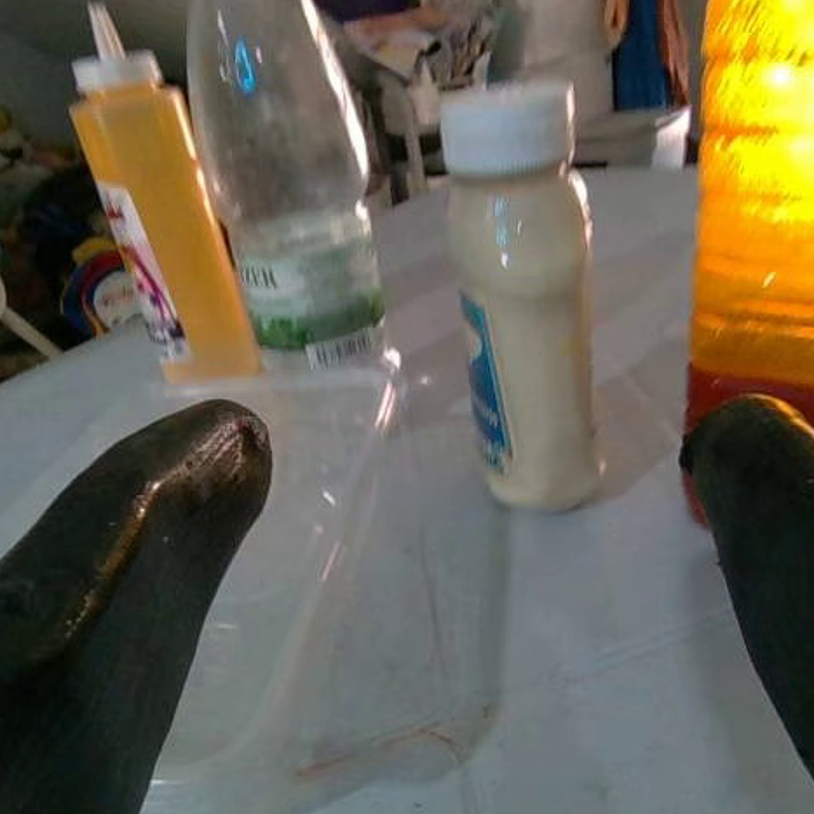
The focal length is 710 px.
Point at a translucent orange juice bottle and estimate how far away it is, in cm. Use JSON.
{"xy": [131, 119], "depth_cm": 32.6}
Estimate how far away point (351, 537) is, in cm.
26.1
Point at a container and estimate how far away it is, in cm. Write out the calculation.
Position in the image: (278, 124)
Endpoints: (211, 189), (367, 161)
Size in pixels = sqrt((367 - 211)^2 + (189 - 161)^2) = 158 px
Physical size: about 6.3 cm
Depth = focal length * physical size / size in pixels = 710 * 6.3 / 158 = 28.3 cm
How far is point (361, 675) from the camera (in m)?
0.205
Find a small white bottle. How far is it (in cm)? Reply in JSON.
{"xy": [518, 211], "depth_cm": 20.4}
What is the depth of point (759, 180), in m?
0.169
